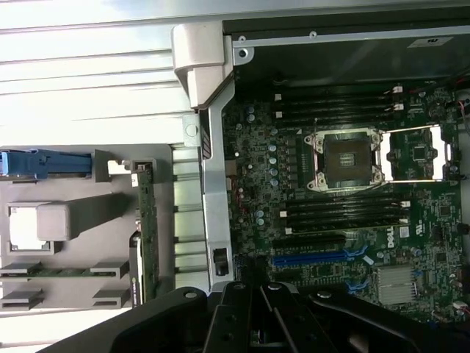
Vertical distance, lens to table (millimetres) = 368
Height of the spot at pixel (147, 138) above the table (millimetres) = 0
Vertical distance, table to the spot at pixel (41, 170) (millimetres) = 132
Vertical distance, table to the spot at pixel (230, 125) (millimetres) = 16
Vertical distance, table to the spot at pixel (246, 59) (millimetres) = 162
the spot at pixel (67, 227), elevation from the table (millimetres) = 145
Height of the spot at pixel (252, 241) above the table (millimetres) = 17
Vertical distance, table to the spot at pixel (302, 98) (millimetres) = 20
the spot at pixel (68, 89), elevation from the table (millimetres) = 0
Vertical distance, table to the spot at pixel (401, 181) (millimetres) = 17
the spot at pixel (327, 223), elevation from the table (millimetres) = 18
